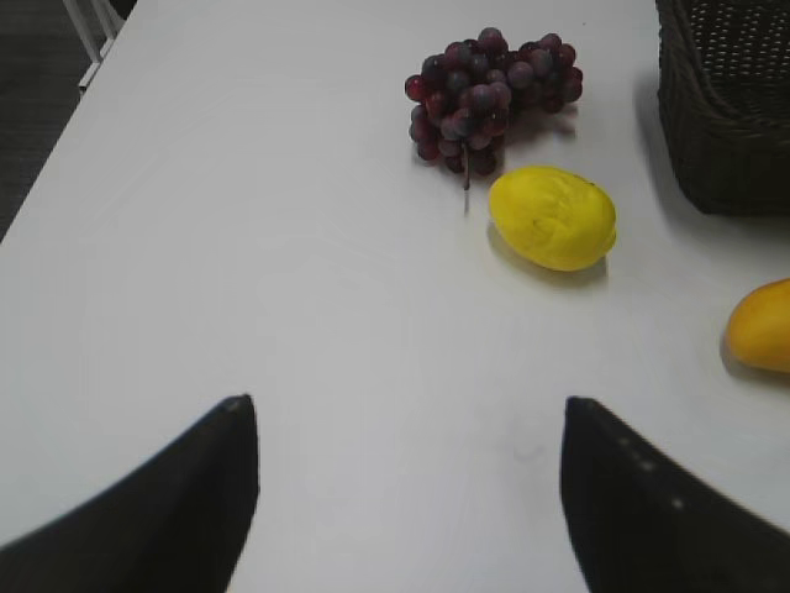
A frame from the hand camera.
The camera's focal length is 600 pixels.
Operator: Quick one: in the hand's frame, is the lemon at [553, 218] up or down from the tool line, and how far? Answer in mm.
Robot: 24 mm down
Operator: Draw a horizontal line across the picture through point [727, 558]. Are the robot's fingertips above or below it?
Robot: above
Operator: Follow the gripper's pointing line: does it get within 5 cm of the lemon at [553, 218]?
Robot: nope
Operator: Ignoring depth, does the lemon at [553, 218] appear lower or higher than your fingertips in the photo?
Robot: higher
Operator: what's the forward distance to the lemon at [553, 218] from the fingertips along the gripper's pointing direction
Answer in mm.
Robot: 266 mm
